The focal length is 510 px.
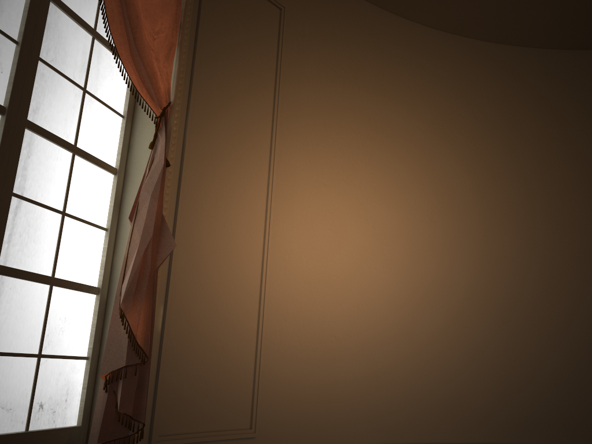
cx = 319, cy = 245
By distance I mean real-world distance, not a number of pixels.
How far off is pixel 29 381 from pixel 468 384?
2.89m

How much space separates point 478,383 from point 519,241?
1.20m

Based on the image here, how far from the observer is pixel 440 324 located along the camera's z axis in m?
3.84

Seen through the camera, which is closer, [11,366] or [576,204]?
[11,366]

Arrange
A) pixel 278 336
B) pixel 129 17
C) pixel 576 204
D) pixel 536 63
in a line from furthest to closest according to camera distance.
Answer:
pixel 536 63
pixel 576 204
pixel 278 336
pixel 129 17

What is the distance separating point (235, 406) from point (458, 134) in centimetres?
283

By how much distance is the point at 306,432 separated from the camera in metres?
3.14

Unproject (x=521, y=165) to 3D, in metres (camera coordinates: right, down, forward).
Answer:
(1.71, -0.68, 4.34)

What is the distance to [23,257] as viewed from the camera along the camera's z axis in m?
2.11

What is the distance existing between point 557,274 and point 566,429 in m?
1.18

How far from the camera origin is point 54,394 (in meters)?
2.23

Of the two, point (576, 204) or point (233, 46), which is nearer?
point (233, 46)

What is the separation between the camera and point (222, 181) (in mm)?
2937

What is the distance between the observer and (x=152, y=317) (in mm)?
2373

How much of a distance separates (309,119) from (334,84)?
43cm

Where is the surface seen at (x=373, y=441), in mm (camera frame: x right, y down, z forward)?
(356, 1308, 3415)

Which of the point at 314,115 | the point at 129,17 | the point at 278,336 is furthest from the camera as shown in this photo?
the point at 314,115

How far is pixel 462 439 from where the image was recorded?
3700mm

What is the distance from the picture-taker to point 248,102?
3.19 metres

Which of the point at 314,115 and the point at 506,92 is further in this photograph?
the point at 506,92

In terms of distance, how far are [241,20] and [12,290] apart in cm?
211

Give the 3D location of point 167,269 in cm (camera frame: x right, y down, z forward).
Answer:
(-76, 12, 256)

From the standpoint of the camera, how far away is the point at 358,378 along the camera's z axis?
344 centimetres
